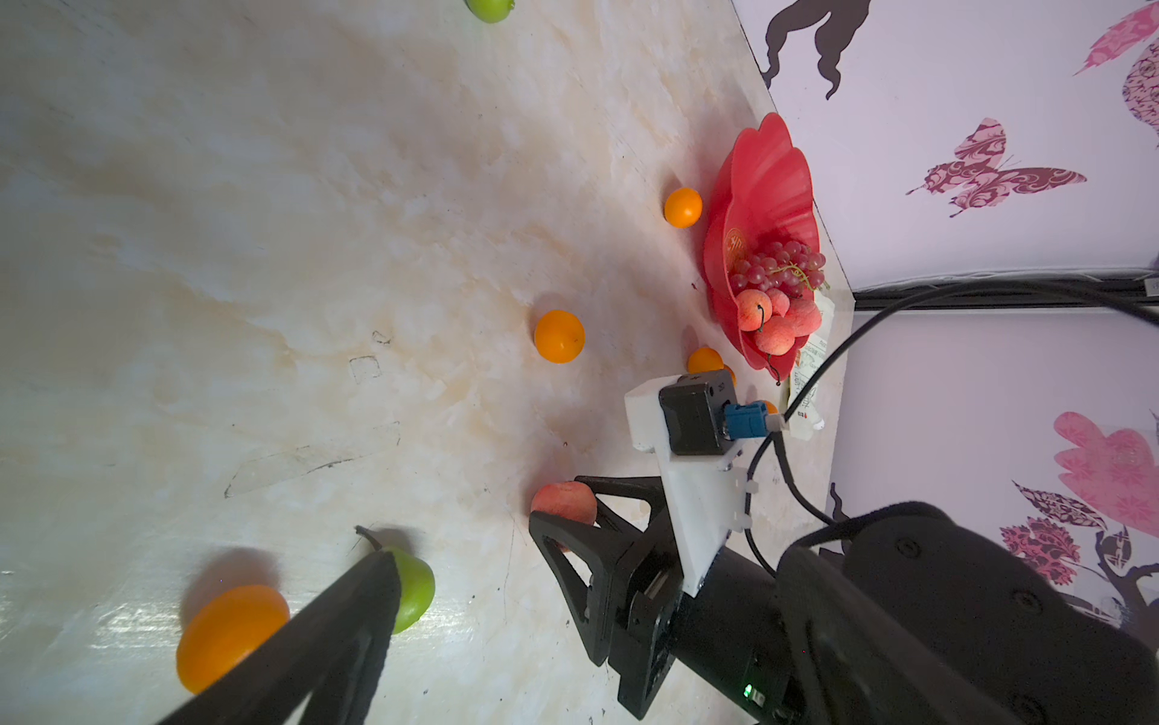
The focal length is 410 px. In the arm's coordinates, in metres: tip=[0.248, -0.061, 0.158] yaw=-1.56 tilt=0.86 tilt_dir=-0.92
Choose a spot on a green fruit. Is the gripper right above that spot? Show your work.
Green fruit: at (416, 575)
Going straight down, the gripper lands at: (374, 456)
Offset right in the image ≈ 0.013 m
Offset up in the image ≈ -0.052 m
Image right, in the arm's axes = (cos(yaw), sin(yaw)) = (cos(-1.56), sin(-1.56)) = (0.011, -1.000)
Image up, in the arm's axes = (-sin(yaw), cos(yaw)) = (1.000, 0.011)
Move = offset right × image right + offset up × image up = 0.013 × (0.011, -1.000) + (-0.052) × (1.000, 0.011) = (-0.052, -0.014) m
Target = tip + move = (0.248, -0.061) + (-0.052, -0.014) = (0.196, -0.075) m
Distance to move = √((-0.052)² + (-0.014)²) = 0.054 m
Lined up (within 0.02 m)? 0.054 ≥ 0.02, so no
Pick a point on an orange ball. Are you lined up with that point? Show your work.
Orange ball: at (239, 620)
Going straight down, the gripper lands at: (374, 456)
Offset right in the image ≈ -0.052 m
Offset up in the image ≈ -0.042 m
Image right, in the arm's axes = (cos(yaw), sin(yaw)) = (cos(-1.56), sin(-1.56)) = (0.011, -1.000)
Image up, in the arm's axes = (-sin(yaw), cos(yaw)) = (1.000, 0.011)
Move = offset right × image right + offset up × image up = -0.052 × (0.011, -1.000) + (-0.042) × (1.000, 0.011) = (-0.043, 0.052) m
Target = tip + move = (0.248, -0.061) + (-0.043, 0.052) = (0.205, -0.009) m
Distance to move = √((-0.043)² + 0.052²) = 0.067 m
Lined up (within 0.02 m)? 0.067 ≥ 0.02, so no
